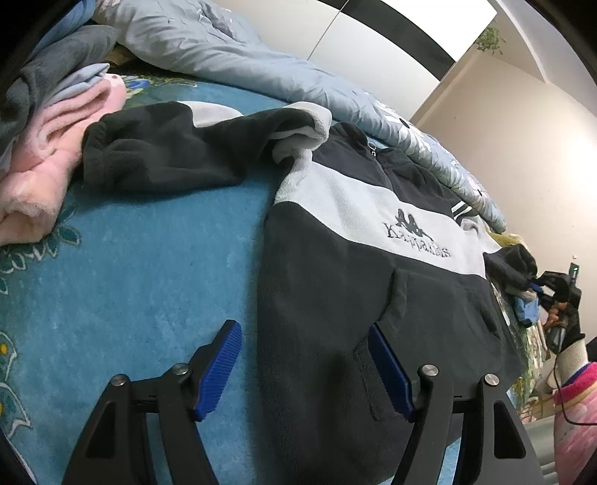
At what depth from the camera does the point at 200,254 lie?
137 mm

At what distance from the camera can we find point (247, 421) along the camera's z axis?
9.4cm

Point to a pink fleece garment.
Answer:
[56,149]

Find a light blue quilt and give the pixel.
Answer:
(261, 63)

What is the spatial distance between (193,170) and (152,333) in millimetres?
127

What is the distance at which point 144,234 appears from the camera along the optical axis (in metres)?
0.125

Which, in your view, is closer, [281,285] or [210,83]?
[281,285]

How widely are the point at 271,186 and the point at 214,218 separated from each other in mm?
73

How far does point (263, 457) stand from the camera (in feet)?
0.278

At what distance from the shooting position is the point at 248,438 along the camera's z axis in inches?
3.48

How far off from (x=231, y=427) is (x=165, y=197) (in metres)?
0.159

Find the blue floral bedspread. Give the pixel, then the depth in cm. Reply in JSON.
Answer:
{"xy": [131, 269], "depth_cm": 10.9}

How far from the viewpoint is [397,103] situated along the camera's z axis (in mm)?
1429

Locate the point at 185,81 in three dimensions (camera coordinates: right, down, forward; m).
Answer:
(-0.223, -0.347, 0.296)

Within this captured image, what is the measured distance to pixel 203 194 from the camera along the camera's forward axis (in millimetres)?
167

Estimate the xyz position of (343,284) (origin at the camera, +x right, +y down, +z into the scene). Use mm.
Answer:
(30, 16, 164)

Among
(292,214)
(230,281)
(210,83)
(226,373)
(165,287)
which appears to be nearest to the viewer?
(226,373)

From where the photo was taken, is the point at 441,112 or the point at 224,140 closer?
the point at 224,140

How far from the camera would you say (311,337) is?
0.127 m

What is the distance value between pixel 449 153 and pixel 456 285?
2.711ft
